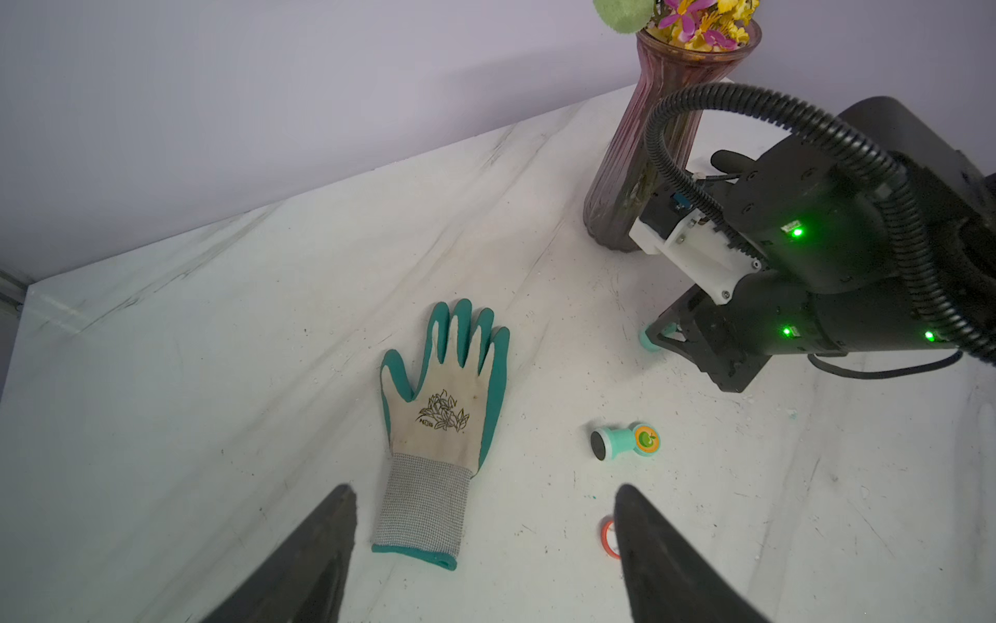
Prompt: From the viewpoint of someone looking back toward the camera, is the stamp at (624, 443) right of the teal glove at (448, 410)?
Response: No.

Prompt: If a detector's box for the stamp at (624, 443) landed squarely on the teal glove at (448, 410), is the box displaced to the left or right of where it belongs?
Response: Left.

